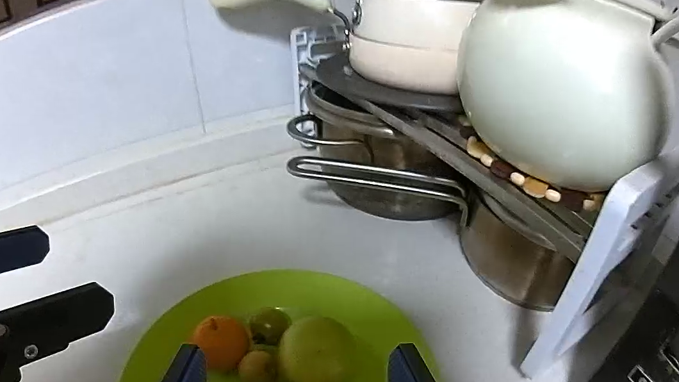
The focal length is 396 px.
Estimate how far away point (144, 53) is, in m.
0.39
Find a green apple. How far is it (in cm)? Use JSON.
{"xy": [316, 360], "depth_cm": 23.4}
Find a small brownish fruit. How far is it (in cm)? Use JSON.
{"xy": [258, 368], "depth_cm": 24.8}
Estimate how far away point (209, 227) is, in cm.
41.0
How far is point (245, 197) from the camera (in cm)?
44.8
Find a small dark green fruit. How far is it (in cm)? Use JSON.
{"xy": [268, 320], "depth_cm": 27.8}
